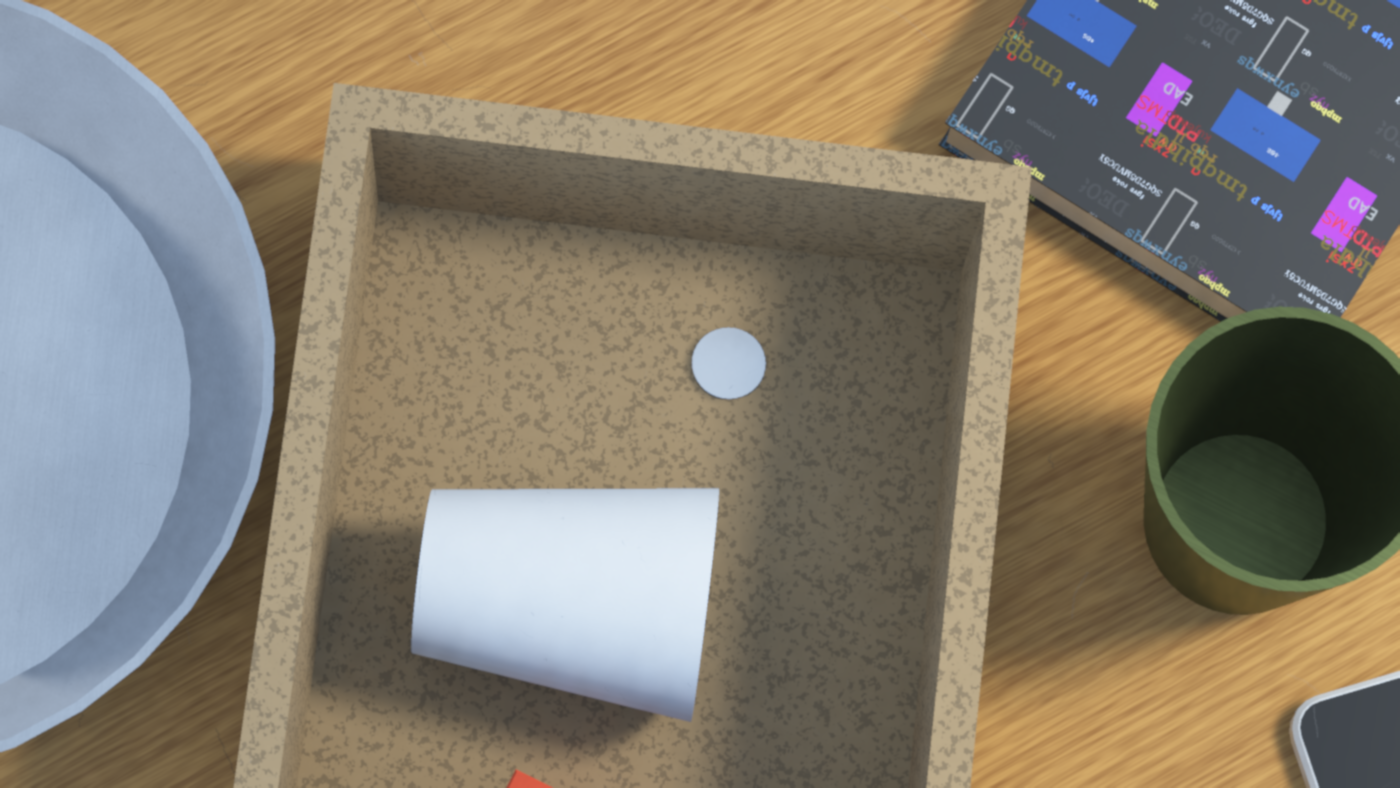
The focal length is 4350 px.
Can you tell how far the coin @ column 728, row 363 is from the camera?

Somewhere near 1.29 m.

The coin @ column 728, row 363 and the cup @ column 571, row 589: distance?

About 0.11 m apart.

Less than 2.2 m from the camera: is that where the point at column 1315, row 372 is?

Yes

